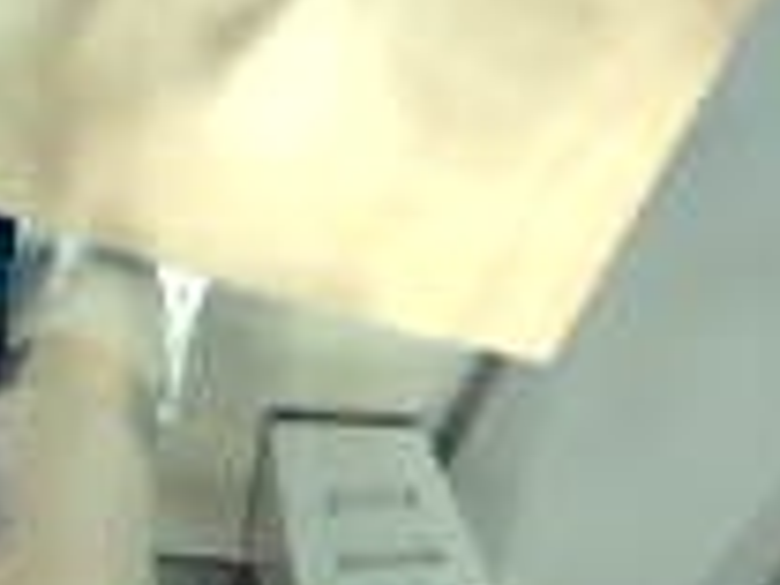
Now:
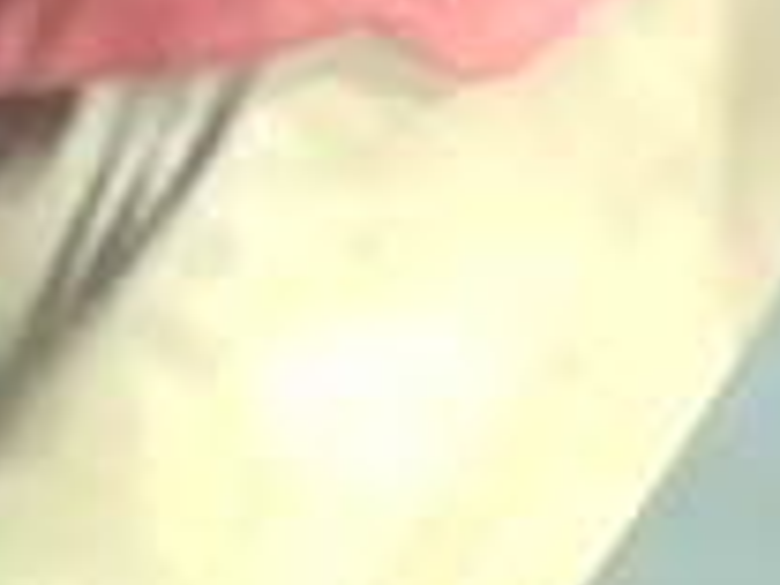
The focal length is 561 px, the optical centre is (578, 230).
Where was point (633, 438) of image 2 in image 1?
[643, 95]
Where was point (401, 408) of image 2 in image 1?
[464, 20]
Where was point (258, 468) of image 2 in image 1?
[379, 49]
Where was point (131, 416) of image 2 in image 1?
[309, 5]
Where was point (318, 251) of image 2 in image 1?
out of view
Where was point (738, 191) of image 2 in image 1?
out of view
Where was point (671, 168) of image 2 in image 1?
out of view
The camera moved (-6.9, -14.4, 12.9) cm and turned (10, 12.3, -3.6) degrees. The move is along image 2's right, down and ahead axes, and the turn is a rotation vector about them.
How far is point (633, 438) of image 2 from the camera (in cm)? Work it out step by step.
Same point in image 1: (643, 95)
Lens distortion: too large to triangulate
Depth by eye ≈ 30.3 cm
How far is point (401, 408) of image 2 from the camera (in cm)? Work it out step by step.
Same point in image 1: (464, 20)
Lens distortion: too large to triangulate
Depth by eye ≈ 19.9 cm
